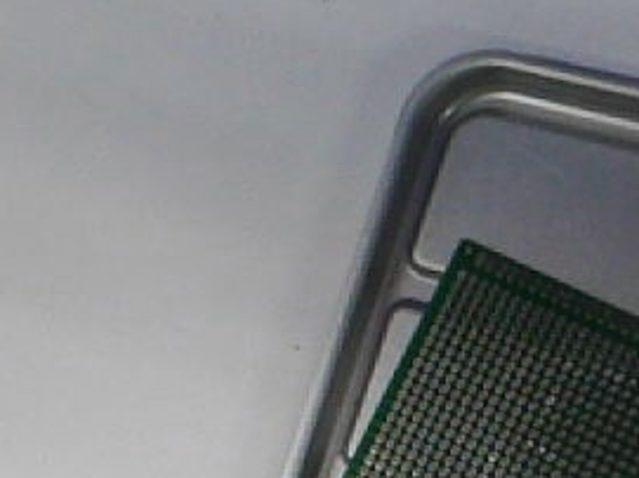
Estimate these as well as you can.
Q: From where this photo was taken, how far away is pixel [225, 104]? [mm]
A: Around 254mm.
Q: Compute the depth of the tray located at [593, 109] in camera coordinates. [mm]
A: It's about 225mm away.
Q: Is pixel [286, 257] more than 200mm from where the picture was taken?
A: Yes
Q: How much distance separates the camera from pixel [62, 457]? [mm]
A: Somewhere near 252mm.
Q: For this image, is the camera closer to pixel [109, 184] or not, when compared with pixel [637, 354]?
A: No
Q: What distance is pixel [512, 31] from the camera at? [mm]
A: Around 234mm.
